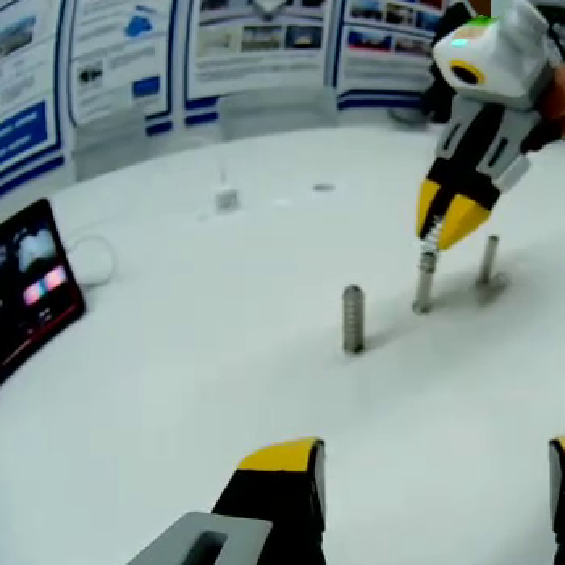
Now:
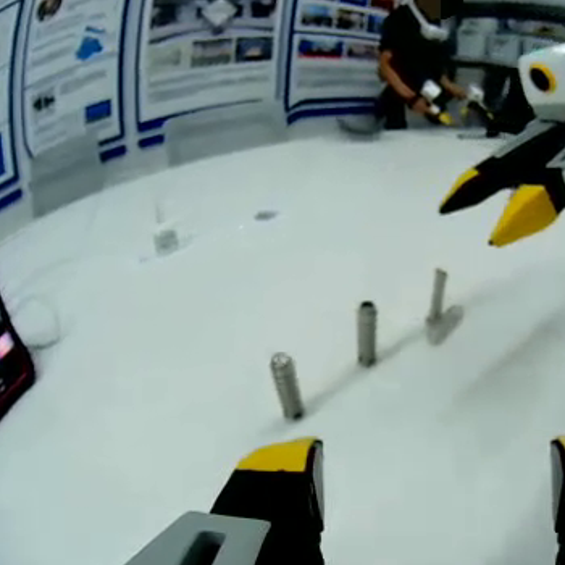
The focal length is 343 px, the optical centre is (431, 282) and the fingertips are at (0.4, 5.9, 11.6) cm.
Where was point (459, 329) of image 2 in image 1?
[505, 292]
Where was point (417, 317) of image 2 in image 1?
[467, 278]
